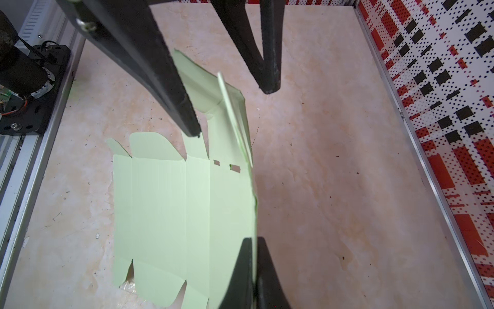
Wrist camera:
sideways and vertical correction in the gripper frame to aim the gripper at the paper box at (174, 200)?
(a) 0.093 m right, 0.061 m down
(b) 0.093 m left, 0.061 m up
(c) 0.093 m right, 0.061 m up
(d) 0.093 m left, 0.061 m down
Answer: (d)
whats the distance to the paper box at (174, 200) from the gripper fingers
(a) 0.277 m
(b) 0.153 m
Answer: (b)
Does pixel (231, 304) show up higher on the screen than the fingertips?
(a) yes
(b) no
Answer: (b)
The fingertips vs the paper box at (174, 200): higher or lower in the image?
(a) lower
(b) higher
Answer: (a)
